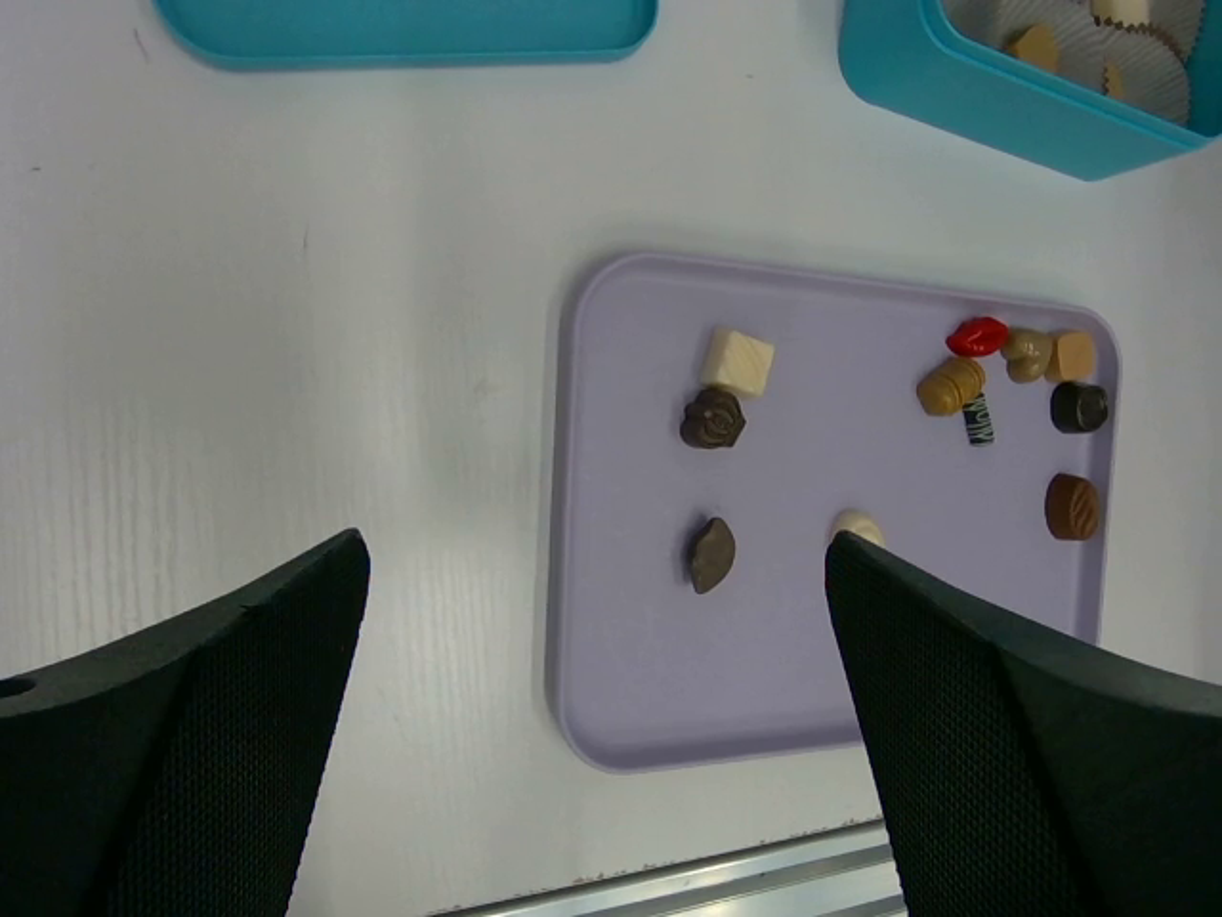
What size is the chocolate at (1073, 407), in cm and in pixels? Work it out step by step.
Real span ≈ 2.9 cm
Edges: (1051, 407), (1108, 407)
Span in the image = 1108 - 1051 = 57 px
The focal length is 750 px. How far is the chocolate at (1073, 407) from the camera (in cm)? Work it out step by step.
Depth = focal length × real span / span in the image = 750 × 2.9 / 57 = 38.2 cm
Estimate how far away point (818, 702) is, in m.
0.361
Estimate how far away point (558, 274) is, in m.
0.308
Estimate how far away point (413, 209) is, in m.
0.288
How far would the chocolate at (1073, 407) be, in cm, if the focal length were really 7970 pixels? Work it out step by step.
Depth = focal length × real span / span in the image = 7970 × 2.9 / 57 = 405.5 cm
